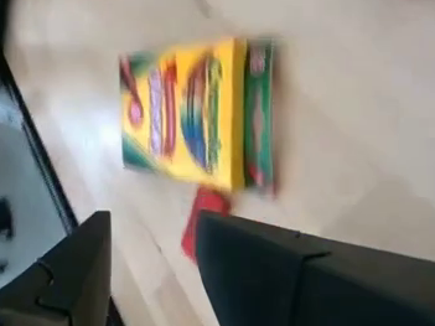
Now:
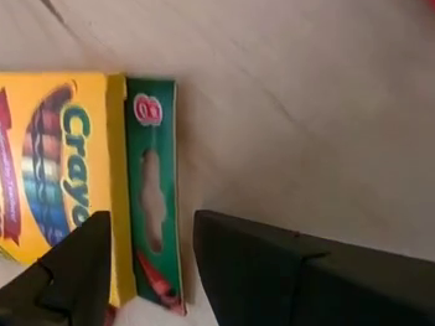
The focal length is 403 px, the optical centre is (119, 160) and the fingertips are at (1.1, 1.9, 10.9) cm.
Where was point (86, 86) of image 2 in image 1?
[221, 45]
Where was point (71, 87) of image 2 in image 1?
[213, 51]
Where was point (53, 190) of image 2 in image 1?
[198, 118]
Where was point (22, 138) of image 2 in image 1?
[183, 87]
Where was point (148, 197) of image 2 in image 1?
[255, 118]
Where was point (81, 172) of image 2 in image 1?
[215, 103]
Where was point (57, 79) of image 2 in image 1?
[205, 43]
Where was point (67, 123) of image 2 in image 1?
[208, 69]
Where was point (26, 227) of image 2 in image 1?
[179, 143]
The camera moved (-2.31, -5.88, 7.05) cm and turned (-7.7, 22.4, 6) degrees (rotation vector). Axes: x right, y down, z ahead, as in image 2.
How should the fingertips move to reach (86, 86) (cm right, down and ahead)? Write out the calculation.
Match in image 1: (221, 45)
Lens distortion: small
Corrected for the turn = (221, 45) rotated by (7.7, -22.4, -6) degrees = (46, -17)
Disparity in y = -17 - 86 = -103 px
Pixels from centre = -17 - 160 = -177 px
Depth = (focal length * move down - pixels from centre * move ahead) / disparity = (403 * (-5.88) - (-177) * 7.05) / (-103) = (-2369.64 - (-1247.85)) / (-103) = -1121.79 / (-103) = 10.9 cm
Right of the camera = (x - centre x) * depth / focal length = (86 - 119) * 10.9 / 403 = -0.9 cm
Down from the camera = (y - centre y) * depth / focal length = (86 - 160) * 10.9 / 403 = -2.0 cm
From the fingertips = (right, down, depth) - fingertips = (-0.9, -2.0, 10.9) - (1.1, 1.9, 10.9) = (-2.0, -3.9, 0.0) cm
Would closing now pinch that exact spot? no
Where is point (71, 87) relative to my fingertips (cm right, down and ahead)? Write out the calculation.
Match in image 1: (213, 51)
Lens distortion: small
Corrected for the turn = (213, 51) rotated by (7.7, -22.4, -6) degrees = (38, -10)
Disparity in y = -10 - 87 = -97 px
Pixels from centre = -10 - 160 = -170 px
Depth = (focal length * move down - pixels from centre * move ahead) / disparity = (403 * (-5.88) - (-170) * 7.05) / (-97) = (-2369.64 - (-1198.5)) / (-97) = -1171.14 / (-97) = 12.1 cm
Right of the camera = (x - centre x) * depth / focal length = (71 - 119) * 12.1 / 403 = -1.4 cm
Down from the camera = (y - centre y) * depth / focal length = (87 - 160) * 12.1 / 403 = -2.2 cm
From the fingertips = (right, down, depth) - fingertips = (-1.4, -2.2, 12.1) - (1.1, 1.9, 10.9) = (-2.5, -4.1, 1.2) cm
Would closing now pinch that exact spot? no
